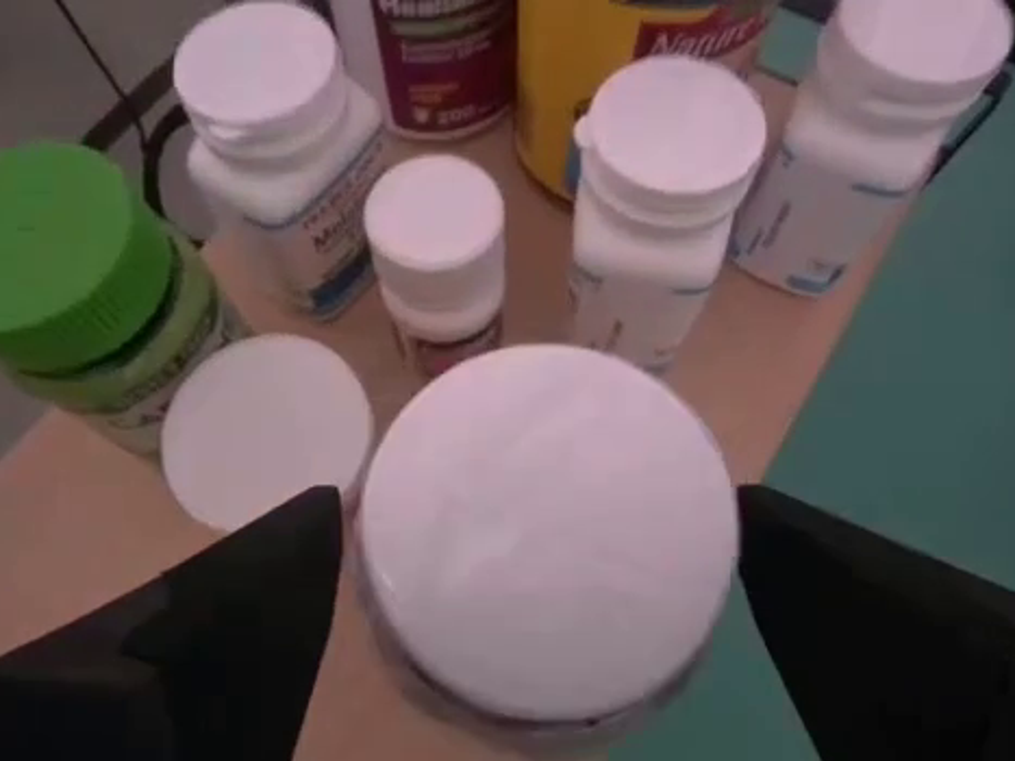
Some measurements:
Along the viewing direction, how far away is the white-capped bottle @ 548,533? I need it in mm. 86 mm
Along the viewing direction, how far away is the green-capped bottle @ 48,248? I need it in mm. 123 mm
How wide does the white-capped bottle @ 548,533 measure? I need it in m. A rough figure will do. 0.05 m
